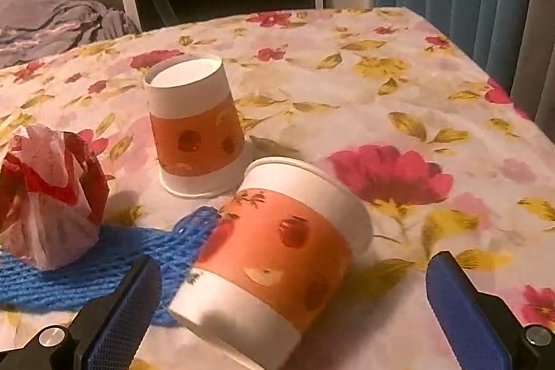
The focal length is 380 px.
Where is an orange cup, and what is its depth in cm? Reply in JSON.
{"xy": [277, 264], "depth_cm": 14.1}
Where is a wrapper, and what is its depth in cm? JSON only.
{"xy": [52, 191], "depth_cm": 17.7}
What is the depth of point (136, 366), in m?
0.158
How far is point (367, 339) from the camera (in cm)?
16.6
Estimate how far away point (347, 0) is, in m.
1.286
